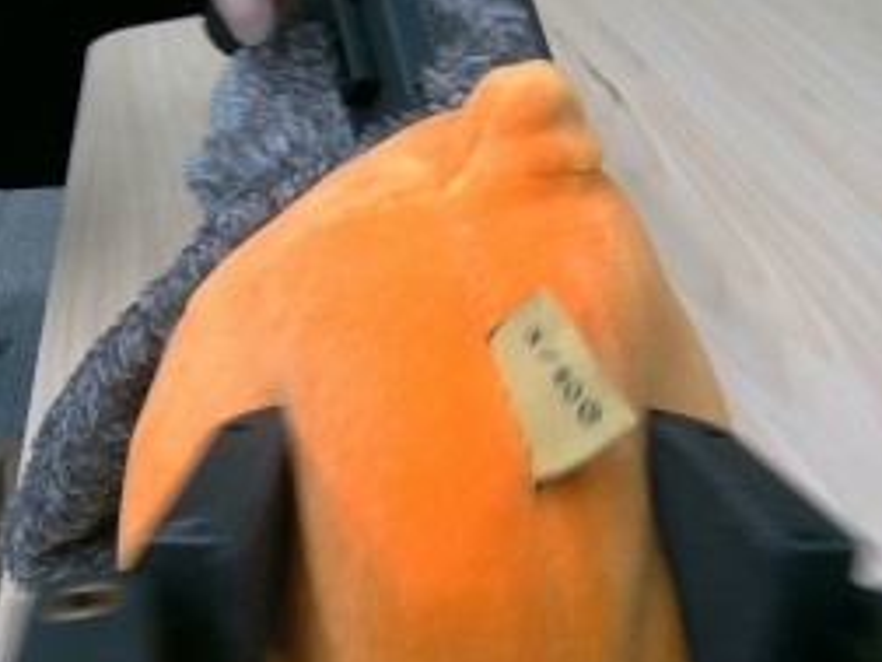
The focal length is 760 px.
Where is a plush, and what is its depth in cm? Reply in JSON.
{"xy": [404, 425], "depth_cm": 8.7}
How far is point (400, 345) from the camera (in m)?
0.09
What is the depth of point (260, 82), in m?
0.16
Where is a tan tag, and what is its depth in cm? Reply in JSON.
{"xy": [561, 383], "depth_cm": 8.6}
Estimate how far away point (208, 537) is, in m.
0.07
